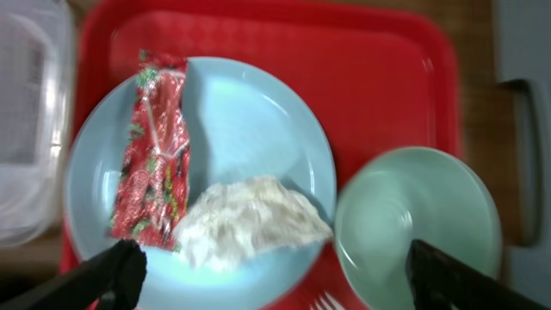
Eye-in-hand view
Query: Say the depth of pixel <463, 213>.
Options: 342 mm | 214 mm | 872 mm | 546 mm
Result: 214 mm
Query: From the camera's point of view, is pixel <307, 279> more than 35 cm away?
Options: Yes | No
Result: No
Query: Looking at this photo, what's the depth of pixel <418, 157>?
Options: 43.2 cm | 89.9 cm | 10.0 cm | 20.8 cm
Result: 20.8 cm
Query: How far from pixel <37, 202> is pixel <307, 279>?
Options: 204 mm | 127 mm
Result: 204 mm
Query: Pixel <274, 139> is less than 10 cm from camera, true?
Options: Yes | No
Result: No
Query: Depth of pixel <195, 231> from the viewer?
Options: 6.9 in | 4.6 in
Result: 6.9 in
